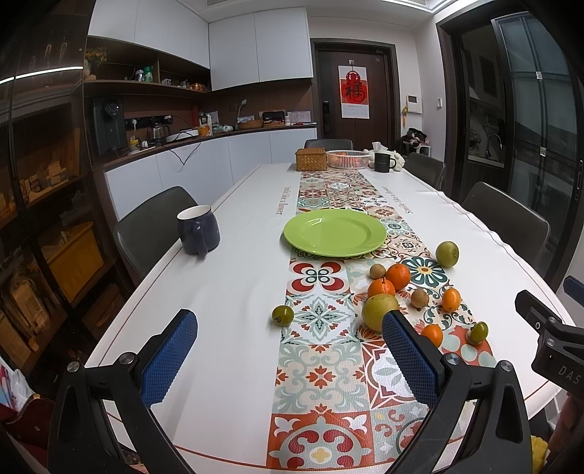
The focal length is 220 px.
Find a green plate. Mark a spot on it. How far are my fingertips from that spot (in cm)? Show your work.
Where the fingertips would meet: at (289, 306), depth ≈ 13.1 cm
Green plate: at (327, 232), depth ≈ 49.0 cm
Forward = object depth - fingertip depth = 49.0 - 13.1 = 35.9 cm
Right of the fingertips ≈ 8.4 cm
Down from the fingertips ≈ -6.8 cm
Distance = sqrt(forward^2 + right^2 + down^2) = sqrt(35.9^2 + 8.4^2 + (-6.8)^2) = 37.5 cm
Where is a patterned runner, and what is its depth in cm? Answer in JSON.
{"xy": [345, 407], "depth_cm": 17.9}
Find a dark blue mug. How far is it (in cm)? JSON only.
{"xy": [197, 222], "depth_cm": 42.1}
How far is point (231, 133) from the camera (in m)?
1.99
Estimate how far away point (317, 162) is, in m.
1.07
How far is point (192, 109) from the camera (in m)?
1.94
